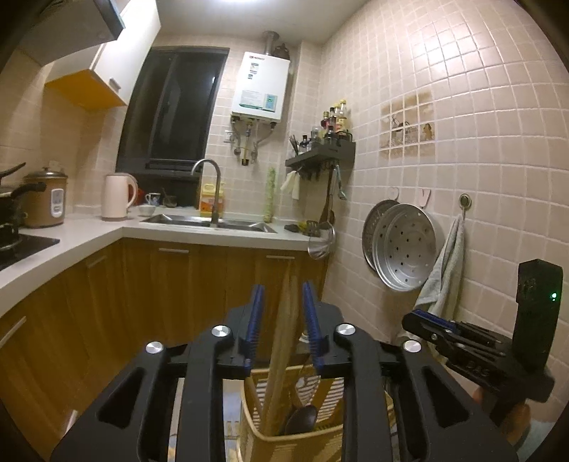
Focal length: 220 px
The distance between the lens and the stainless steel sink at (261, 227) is 132.8 cm.
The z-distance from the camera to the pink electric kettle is 85.1 cm.
